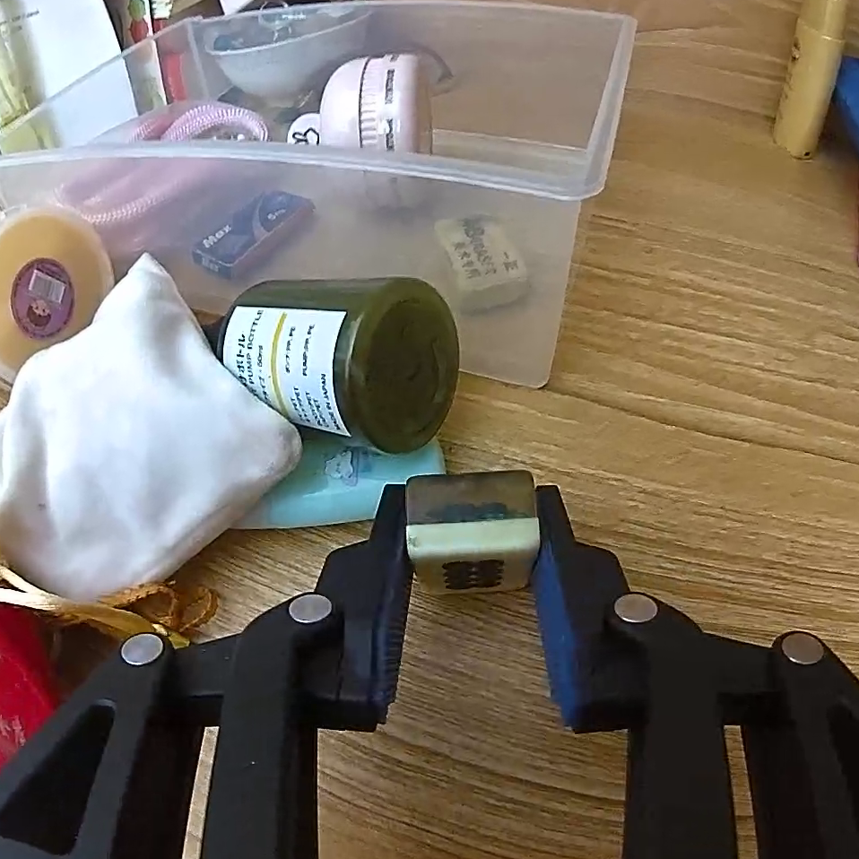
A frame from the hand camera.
Which direction, as seen by the camera, would carry the white drawstring cloth pouch near x=115, y=435 toward the dark green labelled bottle near x=348, y=382 rather than away from it: right or left?
right
Sweeping the white drawstring cloth pouch near x=115, y=435 closer to the small cream-and-grey square block near x=469, y=534: fingers go on which side of the white drawstring cloth pouch near x=115, y=435, right or left, in the camera view?
left
Once the picture is rotated 180 degrees, which would have the larger top-origin y pixel value, the dark green labelled bottle near x=348, y=382 or the small cream-and-grey square block near x=469, y=534?
the dark green labelled bottle
